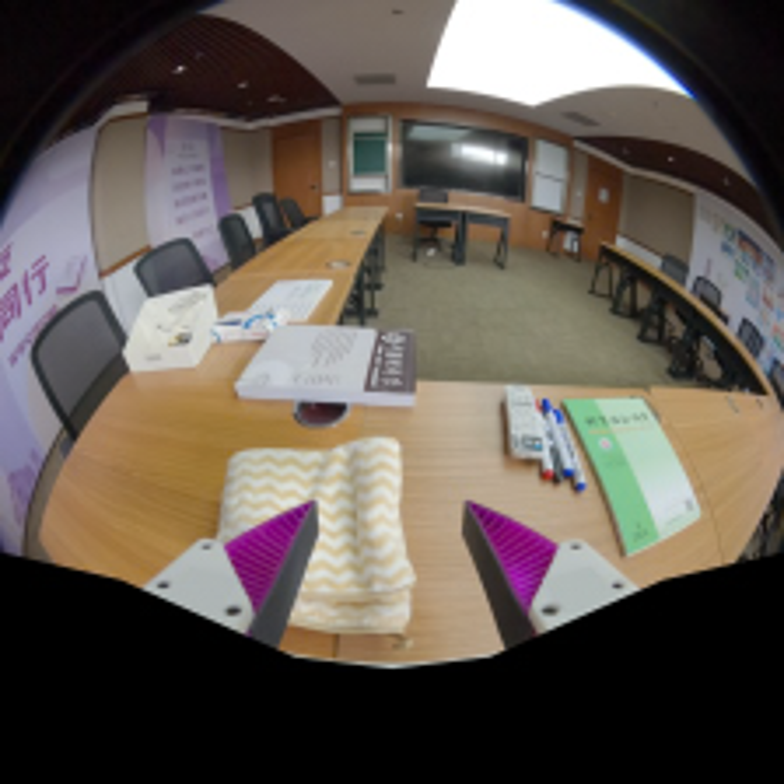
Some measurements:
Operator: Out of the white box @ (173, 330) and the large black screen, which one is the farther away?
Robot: the large black screen
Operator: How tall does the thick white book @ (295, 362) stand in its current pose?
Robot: 27 millimeters
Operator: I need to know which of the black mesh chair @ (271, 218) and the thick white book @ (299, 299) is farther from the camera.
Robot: the black mesh chair
